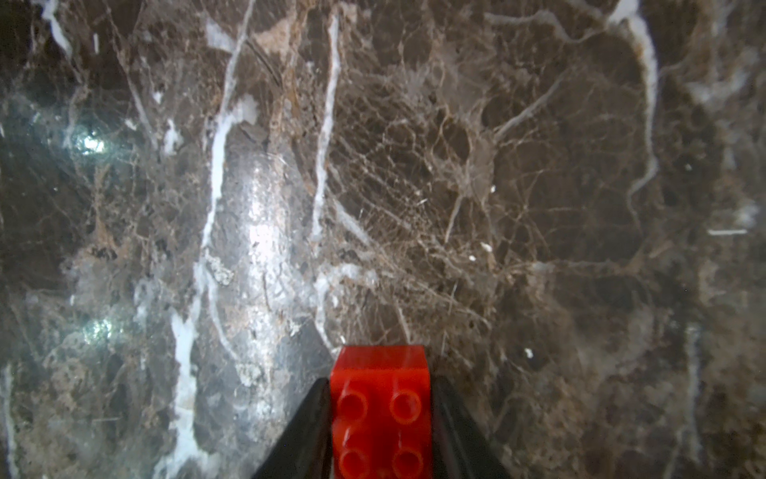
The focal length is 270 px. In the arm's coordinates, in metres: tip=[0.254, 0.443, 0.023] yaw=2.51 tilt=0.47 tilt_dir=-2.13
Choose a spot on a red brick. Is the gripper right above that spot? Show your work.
Red brick: pixel (381, 410)
Where the gripper would land: (383, 391)
Gap right in the picture ≈ -0.001 m
Gap up in the picture ≈ 0.001 m
Picture right, in the arm's axes = (cos(yaw), sin(yaw)) = (cos(2.51), sin(2.51)) = (-0.807, 0.590)
Picture up, in the arm's axes = (-sin(yaw), cos(yaw)) = (-0.590, -0.807)
Move = gap right × picture right + gap up × picture up = -0.001 × (-0.807, 0.590) + 0.001 × (-0.590, -0.807) = (0.000, -0.001) m
Target = tip + move = (0.254, 0.443) + (0.000, -0.001) = (0.254, 0.442) m
Length of the move = √(0.000² + (-0.001)²) = 0.001 m
Lined up (within 0.02 m)? 0.001 < 0.02, so yes
